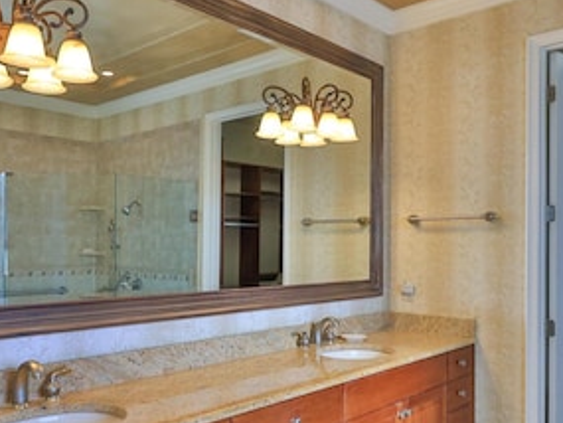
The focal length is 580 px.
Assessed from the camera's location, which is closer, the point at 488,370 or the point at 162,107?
the point at 162,107

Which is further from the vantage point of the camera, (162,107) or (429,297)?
(429,297)

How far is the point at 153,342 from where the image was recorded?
2.07 meters

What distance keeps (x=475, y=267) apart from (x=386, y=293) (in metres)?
0.52

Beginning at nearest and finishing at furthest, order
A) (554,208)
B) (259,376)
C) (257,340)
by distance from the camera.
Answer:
(259,376), (257,340), (554,208)

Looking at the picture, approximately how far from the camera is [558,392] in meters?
2.88

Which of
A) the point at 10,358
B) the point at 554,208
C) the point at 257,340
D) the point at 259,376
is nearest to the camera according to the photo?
the point at 10,358

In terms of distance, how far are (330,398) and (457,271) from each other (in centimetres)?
136

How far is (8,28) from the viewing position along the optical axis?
176 cm

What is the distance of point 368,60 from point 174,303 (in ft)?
6.06

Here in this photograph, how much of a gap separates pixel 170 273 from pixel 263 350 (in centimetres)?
58

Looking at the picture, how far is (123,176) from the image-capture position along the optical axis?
208cm

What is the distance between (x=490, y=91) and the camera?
305 cm

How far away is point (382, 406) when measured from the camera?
2.30 m

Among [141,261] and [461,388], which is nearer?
[141,261]

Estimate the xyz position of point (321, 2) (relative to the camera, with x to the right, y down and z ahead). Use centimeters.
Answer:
(19, -104, 296)

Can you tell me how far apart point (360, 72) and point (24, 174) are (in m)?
1.98

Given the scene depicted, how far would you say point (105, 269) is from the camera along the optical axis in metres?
1.98

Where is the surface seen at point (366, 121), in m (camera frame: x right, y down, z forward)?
(0.47, -0.49, 3.24)

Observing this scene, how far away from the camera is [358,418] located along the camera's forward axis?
2174 mm

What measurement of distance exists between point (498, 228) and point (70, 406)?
2239 mm

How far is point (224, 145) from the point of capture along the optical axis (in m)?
2.53

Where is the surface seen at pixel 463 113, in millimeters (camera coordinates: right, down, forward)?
(970, -517, 3141)
